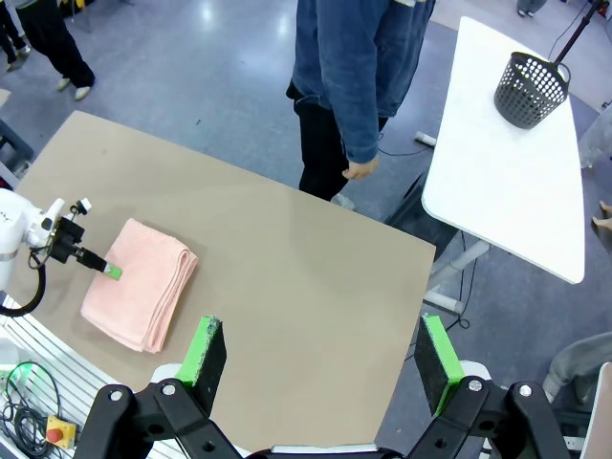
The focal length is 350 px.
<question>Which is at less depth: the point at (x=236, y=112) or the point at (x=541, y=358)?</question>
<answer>the point at (x=541, y=358)</answer>
